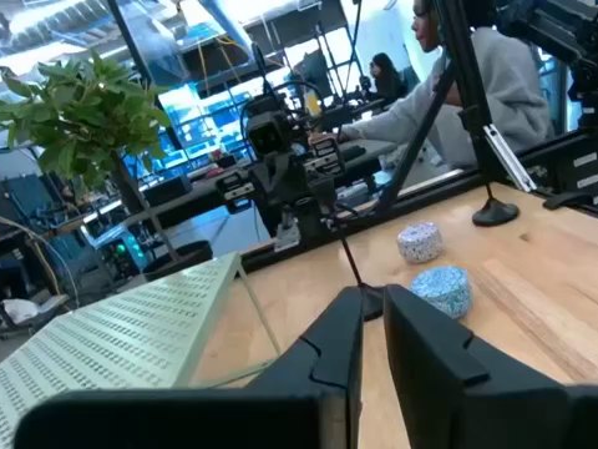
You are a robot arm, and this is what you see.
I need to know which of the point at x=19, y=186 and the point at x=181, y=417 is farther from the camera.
I think the point at x=19, y=186.
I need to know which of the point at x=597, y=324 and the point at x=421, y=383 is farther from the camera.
I think the point at x=597, y=324.
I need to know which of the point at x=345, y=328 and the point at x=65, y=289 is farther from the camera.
I think the point at x=65, y=289.
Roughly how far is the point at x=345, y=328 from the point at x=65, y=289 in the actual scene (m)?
My estimate is 4.596 m.
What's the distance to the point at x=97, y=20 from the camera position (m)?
It's 3.760 m away.
